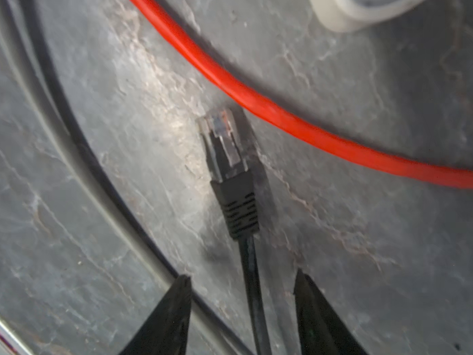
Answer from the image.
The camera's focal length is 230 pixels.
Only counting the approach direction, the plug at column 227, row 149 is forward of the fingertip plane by 0.01 metres.
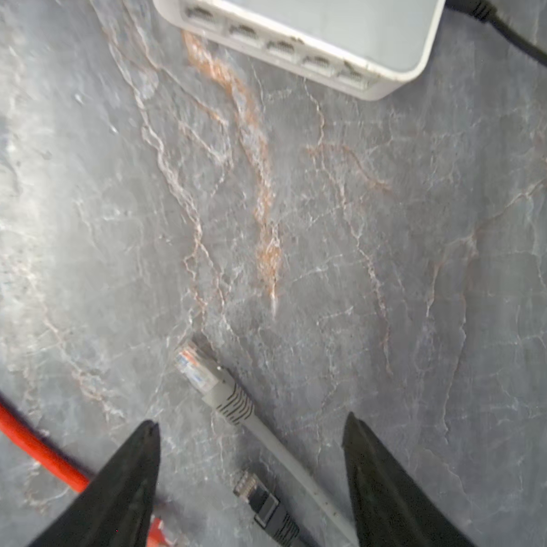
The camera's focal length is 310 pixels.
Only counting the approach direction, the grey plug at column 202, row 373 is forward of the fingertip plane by 0.03 metres.
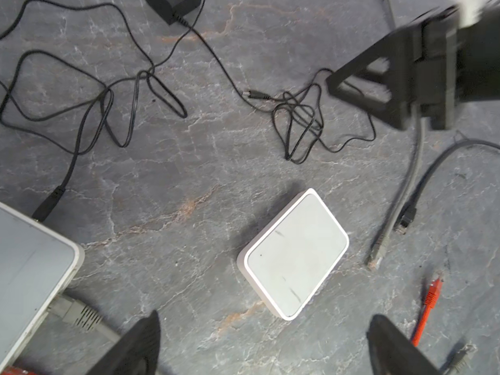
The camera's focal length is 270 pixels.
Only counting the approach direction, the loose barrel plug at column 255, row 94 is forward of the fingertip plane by 0.26 metres.
